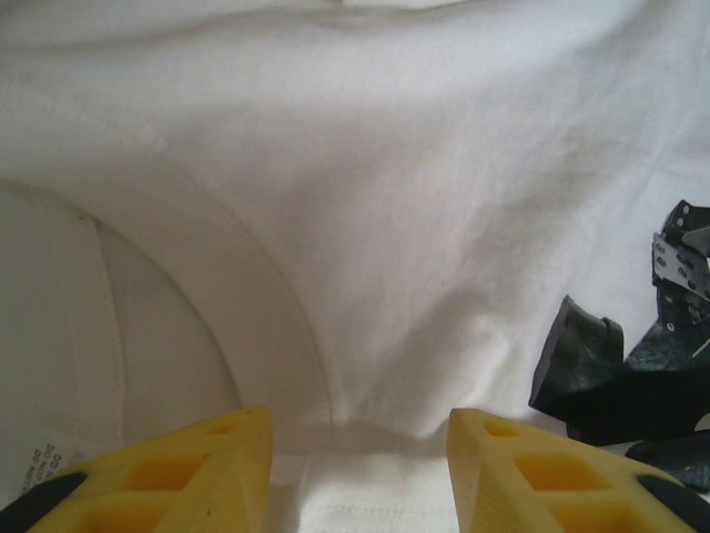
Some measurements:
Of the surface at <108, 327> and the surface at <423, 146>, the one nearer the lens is the surface at <108, 327>.
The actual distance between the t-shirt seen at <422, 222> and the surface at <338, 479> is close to 77 mm.
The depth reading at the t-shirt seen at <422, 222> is 135 mm.
